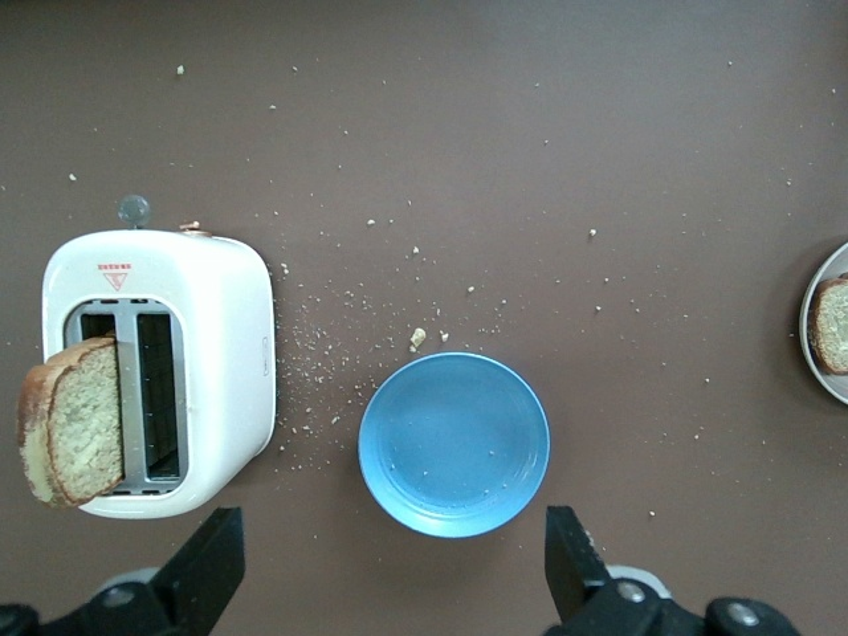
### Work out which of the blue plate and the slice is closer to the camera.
slice

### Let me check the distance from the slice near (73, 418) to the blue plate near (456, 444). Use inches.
14

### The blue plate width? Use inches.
8

